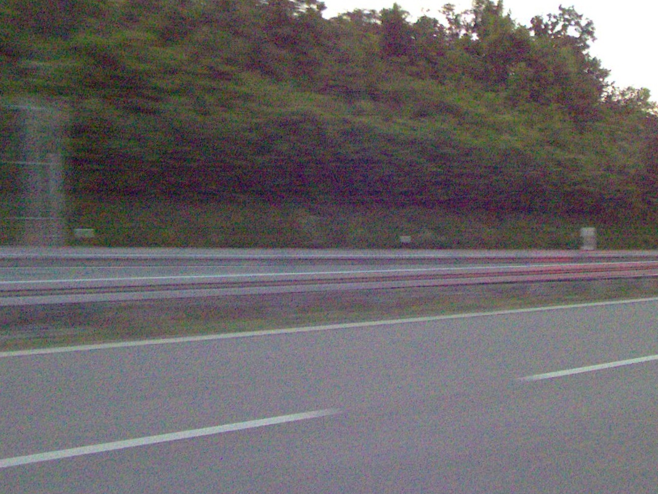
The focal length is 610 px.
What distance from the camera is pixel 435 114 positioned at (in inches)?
1290

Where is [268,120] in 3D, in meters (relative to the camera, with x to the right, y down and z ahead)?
(-2.42, -4.91, 24.73)

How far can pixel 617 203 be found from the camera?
35874 millimetres

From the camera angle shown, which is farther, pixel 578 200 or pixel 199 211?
pixel 578 200

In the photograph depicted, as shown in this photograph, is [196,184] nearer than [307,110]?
Yes

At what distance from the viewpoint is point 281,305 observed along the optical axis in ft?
36.0

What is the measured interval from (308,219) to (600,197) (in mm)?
19896

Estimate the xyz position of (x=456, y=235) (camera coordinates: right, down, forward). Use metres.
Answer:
(5.87, -0.49, 27.43)

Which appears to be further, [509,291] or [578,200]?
[578,200]

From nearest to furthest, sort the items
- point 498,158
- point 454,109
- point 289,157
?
point 289,157 < point 498,158 < point 454,109

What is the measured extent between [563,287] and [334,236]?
37.8 ft

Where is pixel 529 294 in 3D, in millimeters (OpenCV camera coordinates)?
(4593, 1044, 13536)

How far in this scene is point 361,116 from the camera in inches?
1088

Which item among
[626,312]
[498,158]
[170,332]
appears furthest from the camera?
[498,158]

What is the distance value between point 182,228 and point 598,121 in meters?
33.7

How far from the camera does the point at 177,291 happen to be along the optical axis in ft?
29.9

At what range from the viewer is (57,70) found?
23.2 metres

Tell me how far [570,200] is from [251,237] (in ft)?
65.8

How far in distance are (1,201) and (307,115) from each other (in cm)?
1169

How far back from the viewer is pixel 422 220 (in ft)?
90.5

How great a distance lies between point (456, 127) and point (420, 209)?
4938mm

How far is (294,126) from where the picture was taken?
25275 mm

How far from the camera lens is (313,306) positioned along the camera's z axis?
11166 millimetres
